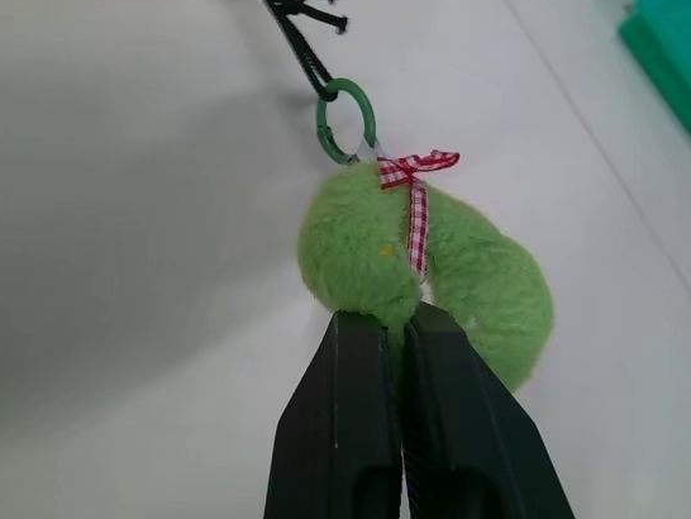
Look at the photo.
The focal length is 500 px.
the point at [470, 371] depth estimate (centimetres): 7.2
farther object (the point at [119, 386] | the point at [599, 171]): point at [599, 171]
the point at [329, 233] depth from viewpoint (centimetres): 9.4
Euclidean distance the point at [599, 171] to the point at [301, 438] (centimetres): 28.1
nearer to lens (the point at [449, 247] / the point at [301, 438]): point at [301, 438]
the point at [417, 508] distance from viewpoint (centimetres): 6.9
real distance the point at [417, 508] to the point at [119, 386] (centimetres): 8.4
